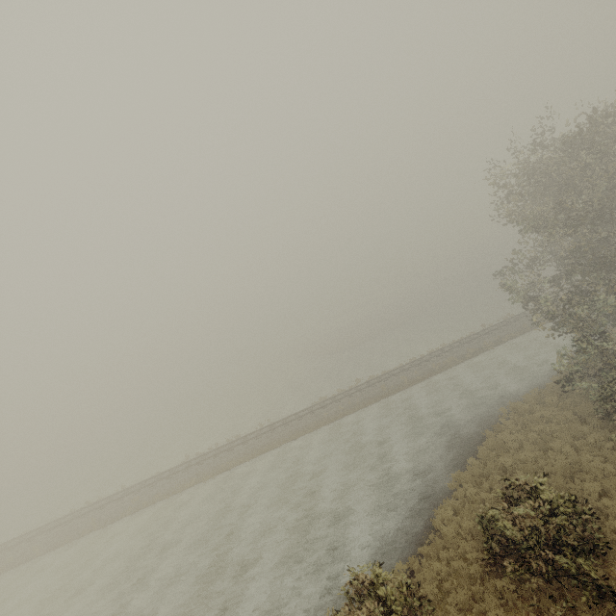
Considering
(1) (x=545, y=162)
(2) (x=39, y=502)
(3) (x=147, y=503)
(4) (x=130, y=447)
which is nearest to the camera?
(1) (x=545, y=162)

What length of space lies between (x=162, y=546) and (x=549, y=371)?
1173 inches

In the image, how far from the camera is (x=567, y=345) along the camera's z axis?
27.1 meters

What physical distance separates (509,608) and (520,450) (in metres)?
8.04

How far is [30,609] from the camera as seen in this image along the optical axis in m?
18.5

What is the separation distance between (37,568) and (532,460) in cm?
3438

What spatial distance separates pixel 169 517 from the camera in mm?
23062

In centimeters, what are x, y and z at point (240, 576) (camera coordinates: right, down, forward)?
(-325, 1285, 1477)

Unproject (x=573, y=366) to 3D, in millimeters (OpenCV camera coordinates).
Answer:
(14582, 3202, 16938)

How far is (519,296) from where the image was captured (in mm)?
20391

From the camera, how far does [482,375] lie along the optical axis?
27.2m

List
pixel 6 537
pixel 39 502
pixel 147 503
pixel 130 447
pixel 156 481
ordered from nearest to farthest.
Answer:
pixel 147 503, pixel 156 481, pixel 6 537, pixel 39 502, pixel 130 447

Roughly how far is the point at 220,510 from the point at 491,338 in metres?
31.7

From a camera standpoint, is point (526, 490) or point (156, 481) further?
point (156, 481)

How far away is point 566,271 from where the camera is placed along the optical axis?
17219 millimetres

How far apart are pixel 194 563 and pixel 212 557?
1027 mm

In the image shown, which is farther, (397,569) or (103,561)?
(103,561)

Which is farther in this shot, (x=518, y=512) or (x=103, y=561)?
(x=103, y=561)
